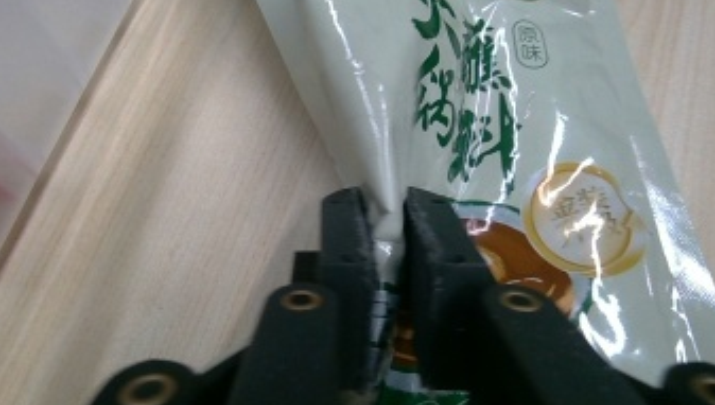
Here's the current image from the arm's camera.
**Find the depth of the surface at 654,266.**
11.3 cm

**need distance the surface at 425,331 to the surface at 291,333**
2.5 cm

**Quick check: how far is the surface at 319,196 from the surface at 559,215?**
6.0 cm

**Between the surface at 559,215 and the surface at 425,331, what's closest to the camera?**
The surface at 425,331

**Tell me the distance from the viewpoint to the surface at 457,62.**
11.1 cm

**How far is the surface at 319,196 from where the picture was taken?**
12.1 cm

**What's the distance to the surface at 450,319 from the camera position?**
7.3 cm

